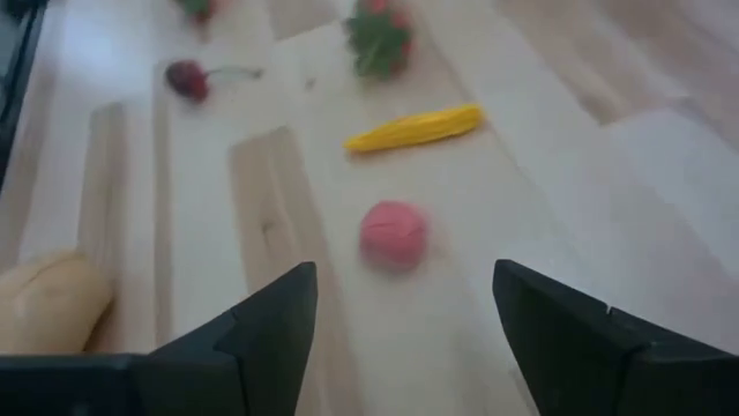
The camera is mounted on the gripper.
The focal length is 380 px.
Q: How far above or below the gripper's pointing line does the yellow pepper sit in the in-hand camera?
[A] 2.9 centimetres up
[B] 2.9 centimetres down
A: A
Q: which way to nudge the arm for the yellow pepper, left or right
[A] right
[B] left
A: A
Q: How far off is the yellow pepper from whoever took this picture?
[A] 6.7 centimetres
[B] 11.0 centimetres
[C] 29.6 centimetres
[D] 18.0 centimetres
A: D
